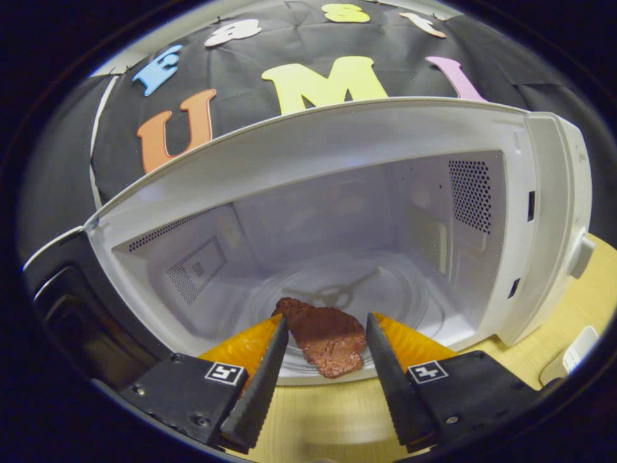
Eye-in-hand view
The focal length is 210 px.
Operator: In this picture, how far from the camera is point column 366, row 370? Report lengths in cm.
Robot: 15.0
Operator: In this picture, how far from the camera is point column 384, row 312? Report lengths in cm.
Robot: 22.3
Operator: In this picture, how far from the camera is point column 297, row 133? Report lengths in cm.
Robot: 7.1
Operator: In this picture, how far from the camera is point column 160, row 317? Report lengths in cm.
Robot: 12.5
Operator: In this picture, how far from the camera is point column 177, row 296? Report lengths in cm.
Robot: 16.1
Operator: In this picture, how far from the camera is point column 391, row 269? Report lengths in cm.
Robot: 29.1
